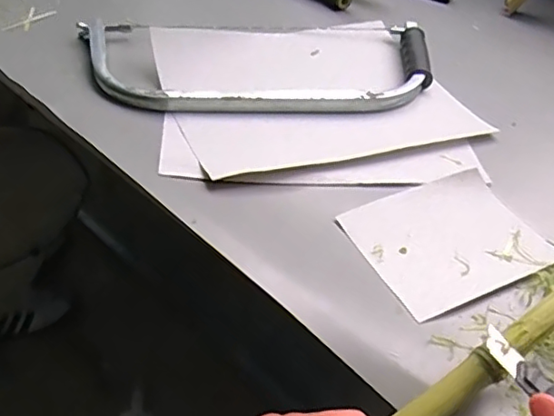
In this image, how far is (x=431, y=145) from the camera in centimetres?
53.6

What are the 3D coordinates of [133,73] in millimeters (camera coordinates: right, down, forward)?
(-150, -140, 617)

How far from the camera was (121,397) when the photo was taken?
1302 mm

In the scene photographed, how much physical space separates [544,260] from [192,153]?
0.289 meters

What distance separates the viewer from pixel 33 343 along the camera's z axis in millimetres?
1258

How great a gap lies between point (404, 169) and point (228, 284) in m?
0.910

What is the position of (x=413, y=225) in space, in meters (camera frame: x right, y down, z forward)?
(0.105, 0.014, 0.458)

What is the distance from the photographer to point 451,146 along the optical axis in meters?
0.539

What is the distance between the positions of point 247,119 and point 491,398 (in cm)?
32.2

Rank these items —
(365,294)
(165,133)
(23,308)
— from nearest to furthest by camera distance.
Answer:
(365,294), (165,133), (23,308)

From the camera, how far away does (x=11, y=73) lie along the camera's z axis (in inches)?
22.05

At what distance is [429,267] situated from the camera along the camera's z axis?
426mm

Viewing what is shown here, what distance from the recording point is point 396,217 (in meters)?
0.464

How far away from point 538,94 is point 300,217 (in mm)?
341

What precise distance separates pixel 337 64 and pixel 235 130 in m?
0.179

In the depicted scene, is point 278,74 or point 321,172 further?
point 278,74

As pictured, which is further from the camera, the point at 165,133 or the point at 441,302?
the point at 165,133

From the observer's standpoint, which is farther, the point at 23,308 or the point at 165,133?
the point at 23,308

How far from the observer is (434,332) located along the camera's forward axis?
38.0 centimetres

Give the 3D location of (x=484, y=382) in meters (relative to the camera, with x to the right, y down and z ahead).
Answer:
(0.116, 0.098, 0.332)

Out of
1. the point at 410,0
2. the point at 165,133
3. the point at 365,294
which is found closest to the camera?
the point at 365,294

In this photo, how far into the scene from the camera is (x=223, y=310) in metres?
1.369

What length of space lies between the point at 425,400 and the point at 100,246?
3.517 feet
